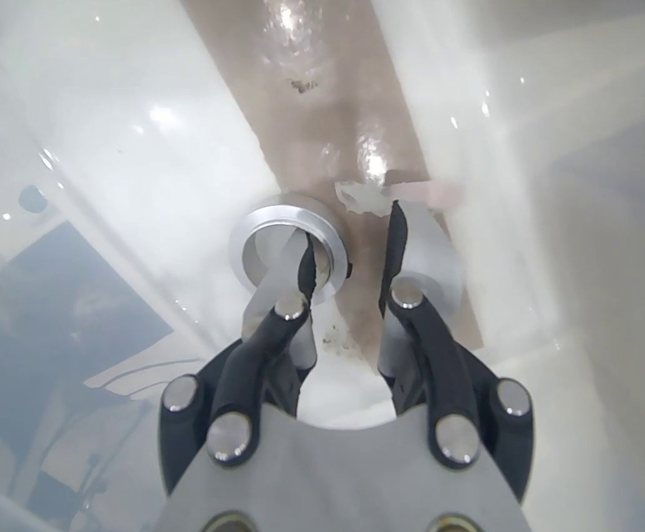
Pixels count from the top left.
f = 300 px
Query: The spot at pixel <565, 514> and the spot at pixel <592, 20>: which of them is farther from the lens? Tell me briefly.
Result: The spot at pixel <565, 514> sits farther back.
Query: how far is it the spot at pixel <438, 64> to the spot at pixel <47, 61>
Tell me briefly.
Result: They're about 14.4 cm apart.
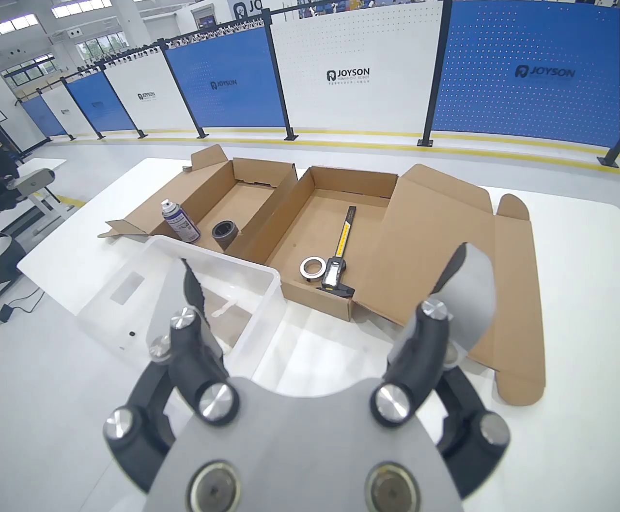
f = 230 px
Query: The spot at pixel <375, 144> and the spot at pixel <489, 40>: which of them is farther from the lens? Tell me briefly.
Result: The spot at pixel <375, 144> sits farther back.
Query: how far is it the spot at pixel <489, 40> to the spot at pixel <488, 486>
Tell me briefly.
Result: They're about 240.4 cm apart.
